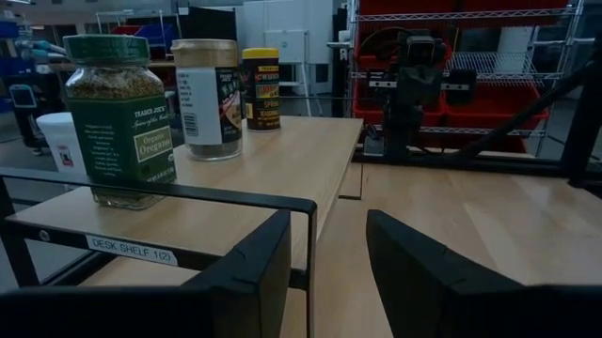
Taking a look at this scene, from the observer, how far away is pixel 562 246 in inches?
16.24

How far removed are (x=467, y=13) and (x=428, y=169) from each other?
1527 mm

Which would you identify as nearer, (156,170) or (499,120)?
(156,170)

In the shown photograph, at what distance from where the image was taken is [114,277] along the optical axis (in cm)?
35.5

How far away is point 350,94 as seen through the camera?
6.804 feet

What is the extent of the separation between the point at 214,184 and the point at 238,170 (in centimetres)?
3.6

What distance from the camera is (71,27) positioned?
459.1cm

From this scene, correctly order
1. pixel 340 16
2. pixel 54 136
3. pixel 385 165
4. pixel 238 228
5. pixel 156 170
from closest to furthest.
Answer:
pixel 238 228
pixel 156 170
pixel 385 165
pixel 54 136
pixel 340 16

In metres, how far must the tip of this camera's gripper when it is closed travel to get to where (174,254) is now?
0.081

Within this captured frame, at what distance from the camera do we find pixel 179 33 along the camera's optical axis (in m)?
4.856

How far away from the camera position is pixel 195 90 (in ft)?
0.879

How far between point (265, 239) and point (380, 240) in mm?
35

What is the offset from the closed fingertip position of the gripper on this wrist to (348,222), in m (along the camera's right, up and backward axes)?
(0.061, -0.061, -0.371)

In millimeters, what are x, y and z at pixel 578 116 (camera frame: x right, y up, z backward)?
(563, 112, -615)

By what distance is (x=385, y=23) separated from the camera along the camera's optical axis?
1893 mm

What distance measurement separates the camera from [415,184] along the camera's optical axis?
62.4 centimetres

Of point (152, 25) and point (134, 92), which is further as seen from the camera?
point (152, 25)

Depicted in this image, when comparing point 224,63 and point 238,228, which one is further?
point 224,63

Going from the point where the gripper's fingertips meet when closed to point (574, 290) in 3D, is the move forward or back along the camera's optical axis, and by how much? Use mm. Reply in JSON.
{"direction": "back", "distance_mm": 74}

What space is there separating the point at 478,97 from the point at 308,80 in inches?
142.84

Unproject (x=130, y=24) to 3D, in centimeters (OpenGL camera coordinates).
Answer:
(-293.8, 249.9, -512.1)

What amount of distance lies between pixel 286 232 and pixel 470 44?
8.167 feet

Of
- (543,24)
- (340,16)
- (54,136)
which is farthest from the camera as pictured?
(340,16)

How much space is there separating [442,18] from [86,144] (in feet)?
6.792

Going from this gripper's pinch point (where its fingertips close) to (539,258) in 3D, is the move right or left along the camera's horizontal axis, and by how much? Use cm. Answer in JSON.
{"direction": "right", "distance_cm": 29.5}

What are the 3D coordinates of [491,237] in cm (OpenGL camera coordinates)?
(27.2, -9.5, -43.6)

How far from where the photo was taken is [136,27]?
198.81 inches
